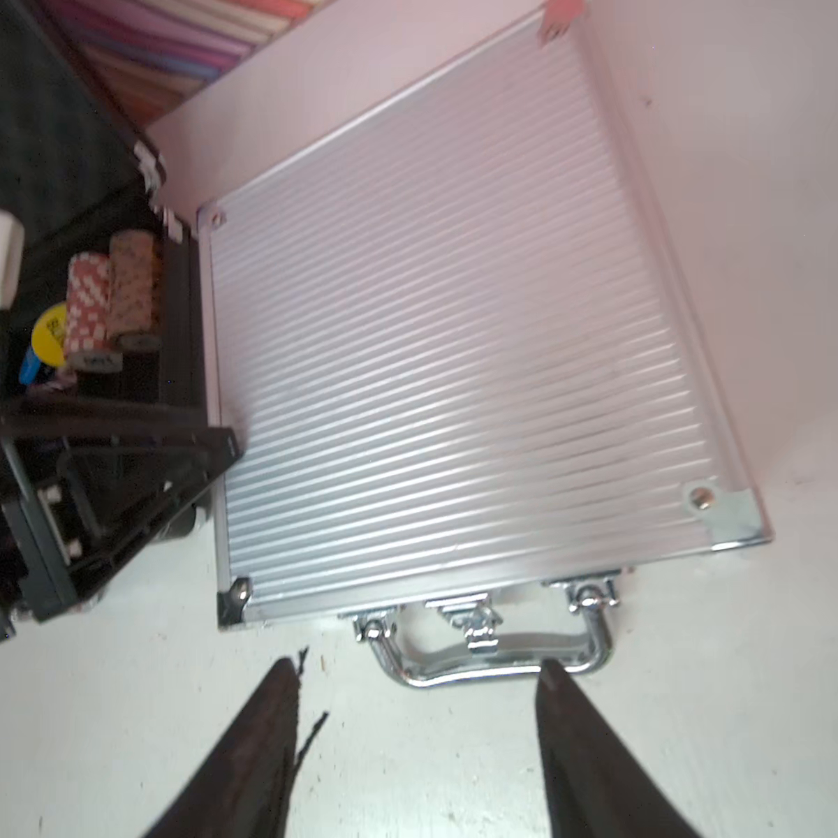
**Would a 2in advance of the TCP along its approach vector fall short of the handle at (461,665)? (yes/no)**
yes

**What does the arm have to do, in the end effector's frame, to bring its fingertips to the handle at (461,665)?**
0.8in right, then 4.4in down, then 3.5in forward

